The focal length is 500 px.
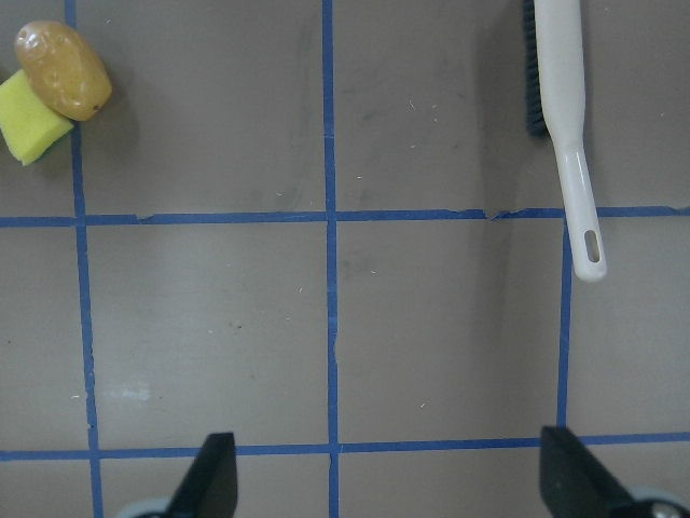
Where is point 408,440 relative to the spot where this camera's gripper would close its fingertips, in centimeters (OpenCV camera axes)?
(5.2, 12.9, 36.0)

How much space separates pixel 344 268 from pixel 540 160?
22.1 cm

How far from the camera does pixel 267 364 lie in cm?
50.7

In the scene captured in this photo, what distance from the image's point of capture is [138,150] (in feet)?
1.582

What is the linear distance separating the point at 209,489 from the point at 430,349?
0.412 metres

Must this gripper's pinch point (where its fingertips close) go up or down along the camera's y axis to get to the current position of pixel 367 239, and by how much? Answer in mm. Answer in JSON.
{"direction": "up", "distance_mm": 80}

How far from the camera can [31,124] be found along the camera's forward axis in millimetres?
450

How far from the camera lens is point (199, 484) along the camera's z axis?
11.6 centimetres

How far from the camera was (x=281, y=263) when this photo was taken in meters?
0.497

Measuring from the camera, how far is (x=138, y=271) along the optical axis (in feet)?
1.621

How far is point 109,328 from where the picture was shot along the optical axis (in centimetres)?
49.9

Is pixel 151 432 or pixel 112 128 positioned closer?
pixel 112 128

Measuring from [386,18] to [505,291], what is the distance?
29.0 cm

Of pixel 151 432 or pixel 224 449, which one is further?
pixel 151 432

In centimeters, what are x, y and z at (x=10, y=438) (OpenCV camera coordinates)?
(-34.4, 18.2, 50.9)

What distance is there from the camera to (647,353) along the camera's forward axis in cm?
51.7

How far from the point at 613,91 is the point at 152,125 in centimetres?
44.9

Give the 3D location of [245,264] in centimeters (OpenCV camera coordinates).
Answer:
(-10.0, 0.4, 49.6)

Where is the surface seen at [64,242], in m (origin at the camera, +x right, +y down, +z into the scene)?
(-0.277, -0.018, 0.489)

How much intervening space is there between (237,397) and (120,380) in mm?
119

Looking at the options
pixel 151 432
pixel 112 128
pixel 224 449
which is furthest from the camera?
pixel 151 432

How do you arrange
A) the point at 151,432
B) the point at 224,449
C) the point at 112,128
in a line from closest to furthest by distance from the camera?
the point at 224,449
the point at 112,128
the point at 151,432

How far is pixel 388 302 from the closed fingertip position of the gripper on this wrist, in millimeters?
345

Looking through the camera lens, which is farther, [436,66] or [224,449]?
[436,66]

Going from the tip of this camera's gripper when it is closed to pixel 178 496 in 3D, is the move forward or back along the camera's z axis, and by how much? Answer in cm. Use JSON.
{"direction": "back", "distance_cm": 4.9}

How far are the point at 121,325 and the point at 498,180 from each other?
40.1cm

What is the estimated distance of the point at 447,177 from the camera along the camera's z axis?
1.615 feet
